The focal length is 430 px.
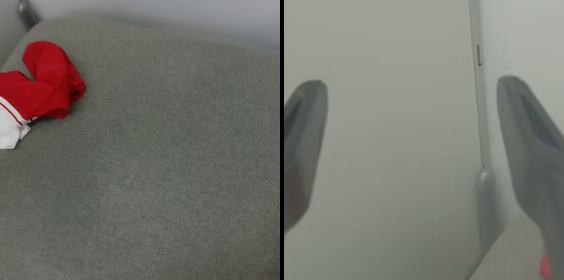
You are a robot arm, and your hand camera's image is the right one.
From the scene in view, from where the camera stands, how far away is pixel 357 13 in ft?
1.54

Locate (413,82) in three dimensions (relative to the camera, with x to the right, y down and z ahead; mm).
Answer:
(-14, -78, 573)

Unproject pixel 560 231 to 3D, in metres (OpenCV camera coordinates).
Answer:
(0.022, 0.015, 0.072)

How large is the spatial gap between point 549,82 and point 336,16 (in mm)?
357

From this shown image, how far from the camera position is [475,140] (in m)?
0.73

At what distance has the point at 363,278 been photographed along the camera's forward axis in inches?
22.80

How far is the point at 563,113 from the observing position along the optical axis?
66.6 centimetres

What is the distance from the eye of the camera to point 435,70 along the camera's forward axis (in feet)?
1.98

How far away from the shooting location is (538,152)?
0.08 m

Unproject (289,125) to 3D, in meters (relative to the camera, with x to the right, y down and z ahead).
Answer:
(-0.029, -0.003, 0.095)

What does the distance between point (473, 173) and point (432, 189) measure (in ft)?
0.37

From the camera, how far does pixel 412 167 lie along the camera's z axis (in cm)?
61.2

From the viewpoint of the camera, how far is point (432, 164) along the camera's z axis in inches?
25.56

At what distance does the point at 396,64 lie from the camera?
537 millimetres

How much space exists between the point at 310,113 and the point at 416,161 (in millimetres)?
521
